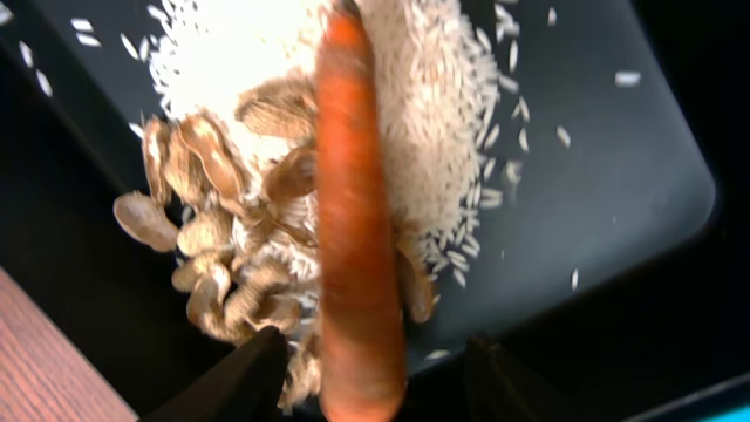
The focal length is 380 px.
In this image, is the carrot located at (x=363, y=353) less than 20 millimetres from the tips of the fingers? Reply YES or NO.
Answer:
YES.
